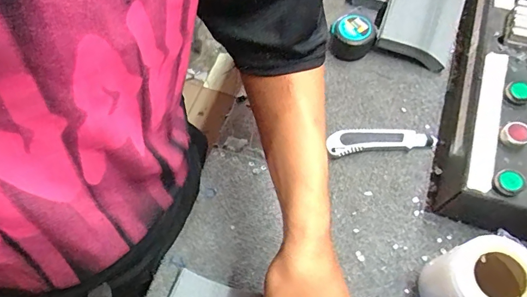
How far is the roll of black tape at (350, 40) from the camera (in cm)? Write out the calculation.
Edge pixels: (352, 13), (352, 61)
True size parallel to the image plane: about 7.2 cm
Apparent size = 61 - 13 = 48 px
Focal length: about 410 px
Depth = focal length * true size / apparent size = 410 * 7.2 / 48 = 61.5 cm
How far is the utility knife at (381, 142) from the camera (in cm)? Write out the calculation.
Edge pixels: (326, 148), (434, 136)
True size parallel to the image plane: about 14.7 cm
Apparent size = sqrt((434 - 326)^2 + (148 - 136)^2) = 109 px
Depth = focal length * true size / apparent size = 410 * 14.7 / 109 = 55.3 cm
